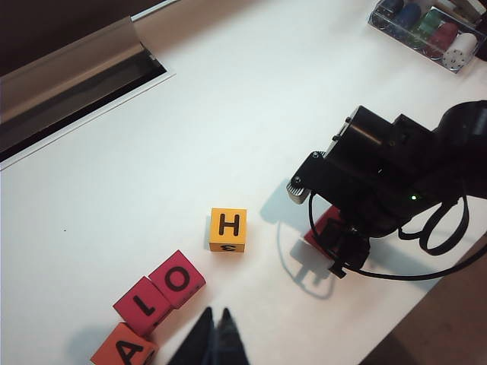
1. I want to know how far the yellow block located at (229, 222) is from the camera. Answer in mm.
481 mm.
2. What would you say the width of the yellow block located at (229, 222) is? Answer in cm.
4.9 cm.
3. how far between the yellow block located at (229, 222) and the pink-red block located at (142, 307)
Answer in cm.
15.3 cm.
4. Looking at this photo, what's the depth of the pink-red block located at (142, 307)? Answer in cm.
43.4 cm.
